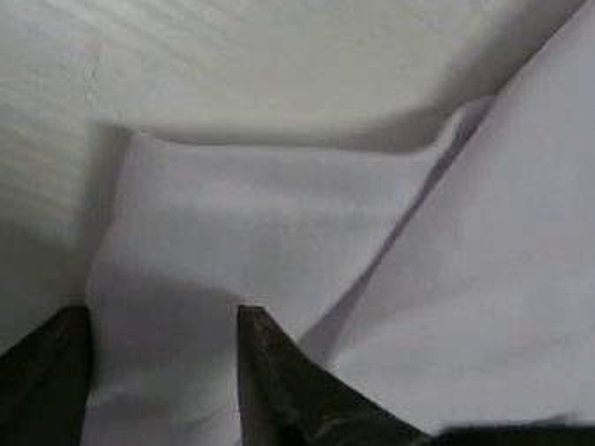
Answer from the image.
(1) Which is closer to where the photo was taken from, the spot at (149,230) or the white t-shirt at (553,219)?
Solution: spot at (149,230)
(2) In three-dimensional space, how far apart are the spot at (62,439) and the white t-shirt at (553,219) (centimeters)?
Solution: 12.7
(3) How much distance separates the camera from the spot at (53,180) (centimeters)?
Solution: 13.1
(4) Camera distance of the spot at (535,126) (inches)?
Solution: 6.8
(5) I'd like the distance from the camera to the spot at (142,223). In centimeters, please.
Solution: 14.3
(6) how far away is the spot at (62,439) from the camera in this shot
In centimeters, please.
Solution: 11.4
